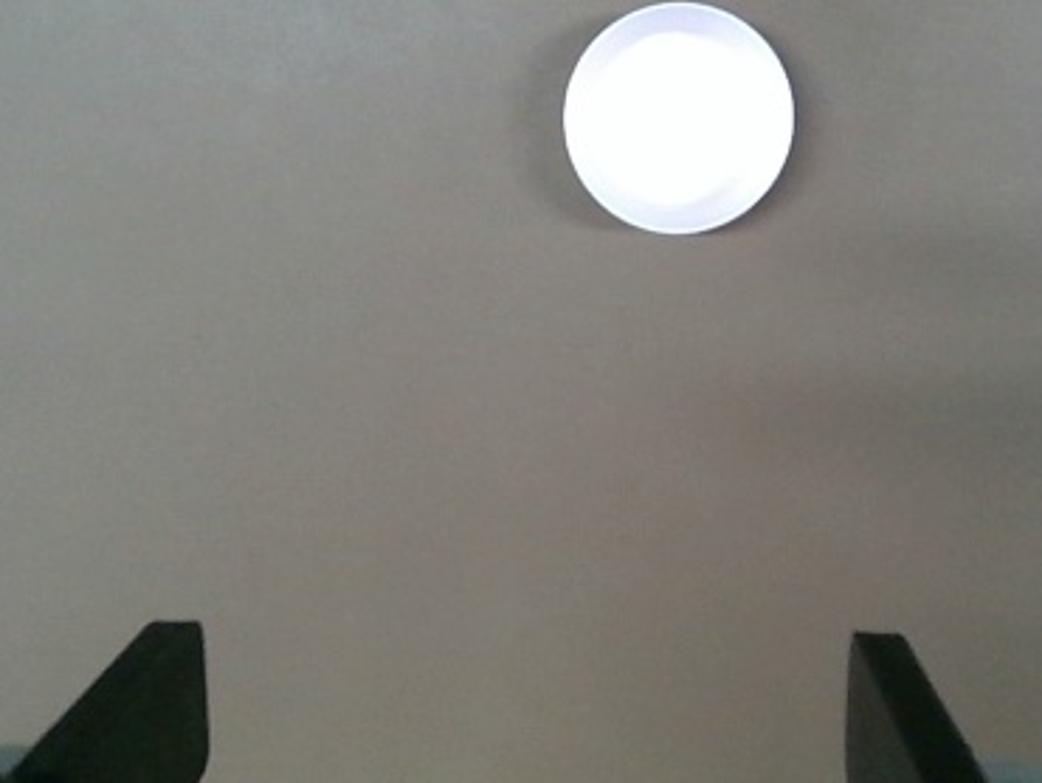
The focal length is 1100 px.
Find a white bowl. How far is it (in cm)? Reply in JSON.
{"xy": [680, 108], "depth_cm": 60.9}
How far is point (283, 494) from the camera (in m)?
0.653
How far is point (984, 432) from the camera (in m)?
0.628
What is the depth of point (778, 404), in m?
0.632
